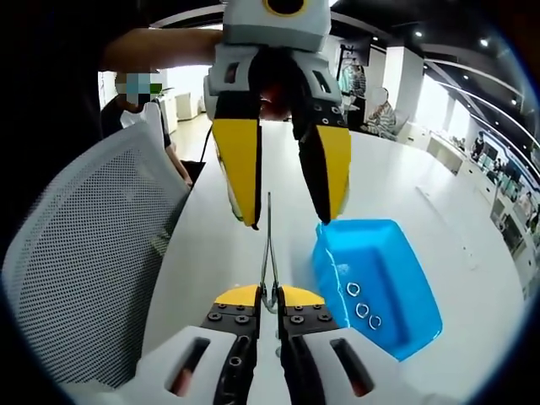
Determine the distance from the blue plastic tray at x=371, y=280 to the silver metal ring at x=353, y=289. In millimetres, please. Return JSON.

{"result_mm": 32}

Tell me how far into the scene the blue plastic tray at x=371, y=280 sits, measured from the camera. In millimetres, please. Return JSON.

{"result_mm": 188}

